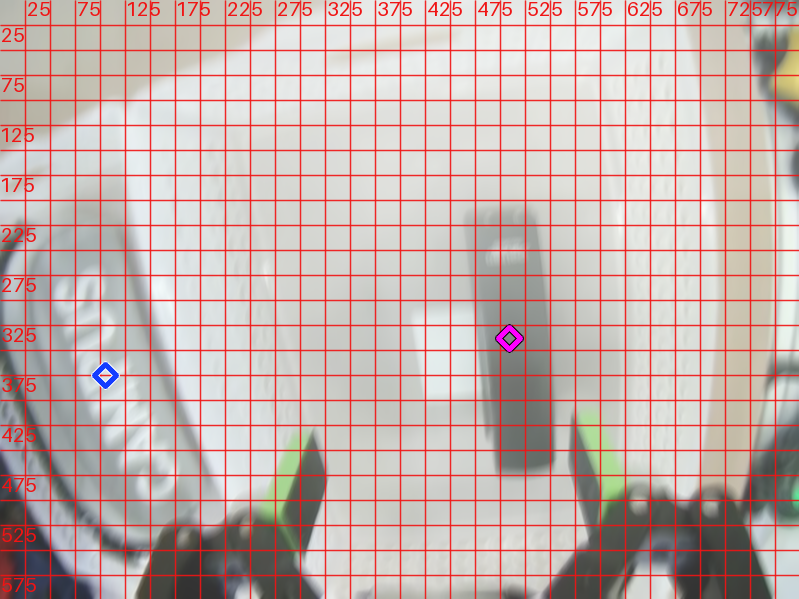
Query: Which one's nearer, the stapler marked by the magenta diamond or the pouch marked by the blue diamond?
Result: the stapler
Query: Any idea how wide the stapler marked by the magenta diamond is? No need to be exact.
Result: approximately 1 inch
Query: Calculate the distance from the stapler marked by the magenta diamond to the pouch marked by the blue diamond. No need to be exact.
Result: approximately 9 inches
